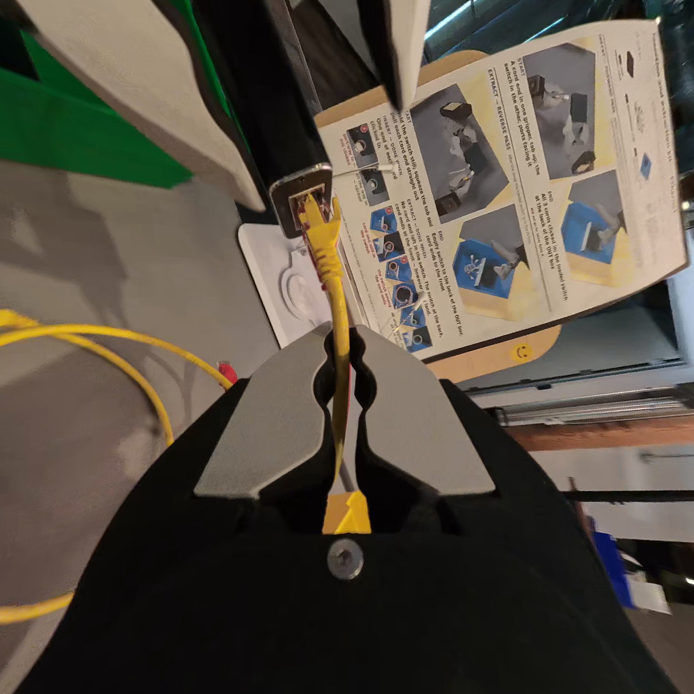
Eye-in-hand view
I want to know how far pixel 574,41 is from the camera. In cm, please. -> The camera is 30.6 cm from pixel 574,41.
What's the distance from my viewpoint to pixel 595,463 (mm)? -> It's 4289 mm away.
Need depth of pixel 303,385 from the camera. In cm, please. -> Looks like 9.3 cm.
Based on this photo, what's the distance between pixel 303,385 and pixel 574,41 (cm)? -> 45.7 cm
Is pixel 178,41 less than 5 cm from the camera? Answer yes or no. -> No
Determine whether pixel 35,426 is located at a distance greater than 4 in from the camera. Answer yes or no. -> Yes
